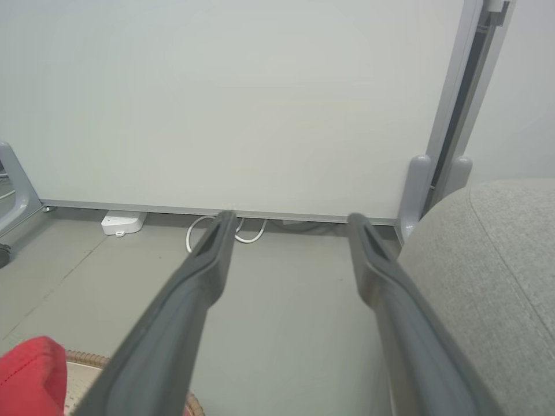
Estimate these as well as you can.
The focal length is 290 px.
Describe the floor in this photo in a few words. Smooth, plain grey floor
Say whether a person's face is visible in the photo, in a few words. No, there isn't one.
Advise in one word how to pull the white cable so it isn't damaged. Gently
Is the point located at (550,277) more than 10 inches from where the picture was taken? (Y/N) N
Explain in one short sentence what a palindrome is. A palindrome is a word or phrase that reads the same forwards and backwards.
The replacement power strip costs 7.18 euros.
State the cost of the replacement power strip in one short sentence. The replacement power strip costs 7.18 euros.
